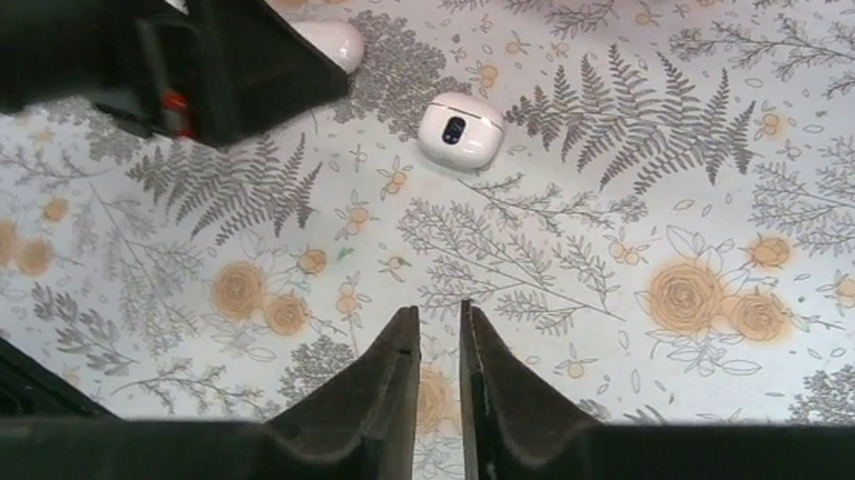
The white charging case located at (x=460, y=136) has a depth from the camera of 38.3 cm.
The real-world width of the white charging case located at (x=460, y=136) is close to 5.2 cm.
